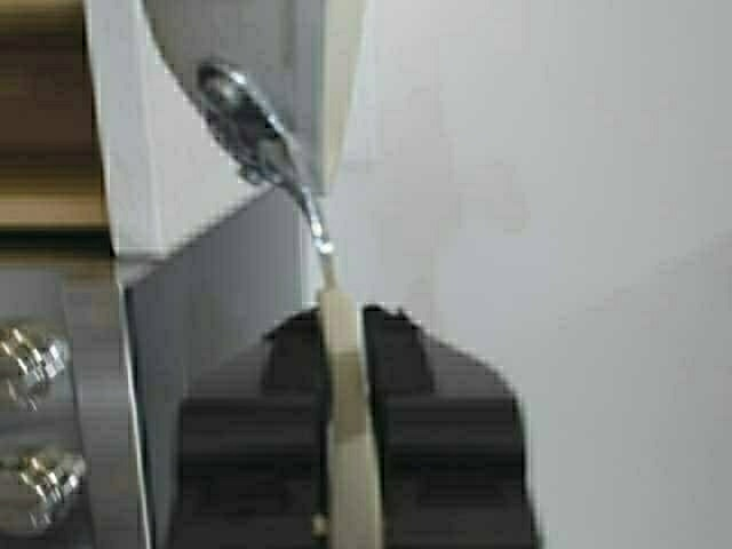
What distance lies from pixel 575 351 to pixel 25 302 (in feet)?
2.818

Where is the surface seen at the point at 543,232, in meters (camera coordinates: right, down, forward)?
(0.255, -0.094, 1.103)

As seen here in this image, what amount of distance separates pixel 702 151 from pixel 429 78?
0.396 m

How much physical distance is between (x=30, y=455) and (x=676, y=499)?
1.041 meters

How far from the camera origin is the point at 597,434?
118.7 cm

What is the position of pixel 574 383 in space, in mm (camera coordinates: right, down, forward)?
(317, 133, 1166)

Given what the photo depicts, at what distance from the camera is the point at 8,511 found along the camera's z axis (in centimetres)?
46.2

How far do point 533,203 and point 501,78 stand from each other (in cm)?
18.1

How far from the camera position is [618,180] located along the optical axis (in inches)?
42.44

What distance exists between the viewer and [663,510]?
121.9 cm

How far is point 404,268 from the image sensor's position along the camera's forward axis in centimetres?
112.9

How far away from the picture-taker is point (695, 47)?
1026 millimetres

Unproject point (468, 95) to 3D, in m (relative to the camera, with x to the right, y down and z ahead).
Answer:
(0.139, -0.280, 1.053)

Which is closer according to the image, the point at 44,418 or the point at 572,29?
the point at 44,418

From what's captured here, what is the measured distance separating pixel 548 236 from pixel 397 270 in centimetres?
22.5

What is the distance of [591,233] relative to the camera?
1.101 metres

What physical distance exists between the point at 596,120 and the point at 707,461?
22.23 inches

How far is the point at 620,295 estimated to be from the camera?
44.28 inches

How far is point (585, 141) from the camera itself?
1064mm

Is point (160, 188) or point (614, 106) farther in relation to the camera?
point (614, 106)
